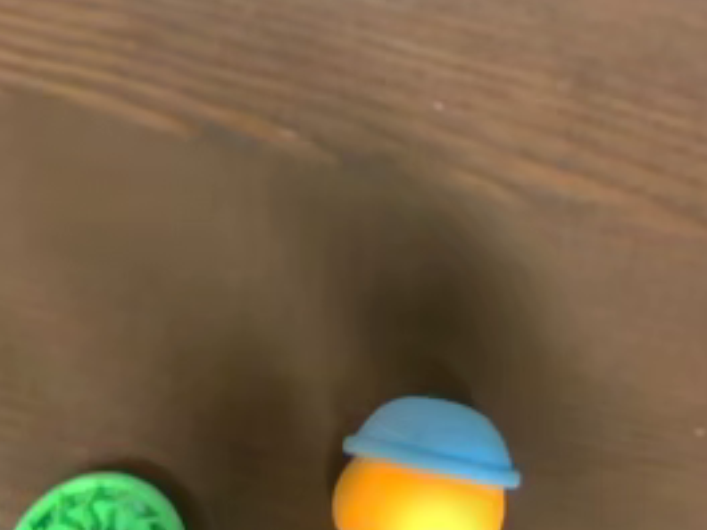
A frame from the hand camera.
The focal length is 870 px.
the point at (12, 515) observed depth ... 28.2 cm.
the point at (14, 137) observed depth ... 34.5 cm.
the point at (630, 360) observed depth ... 32.3 cm.
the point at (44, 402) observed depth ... 29.9 cm.
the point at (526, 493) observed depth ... 29.8 cm.
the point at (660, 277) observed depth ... 34.0 cm.
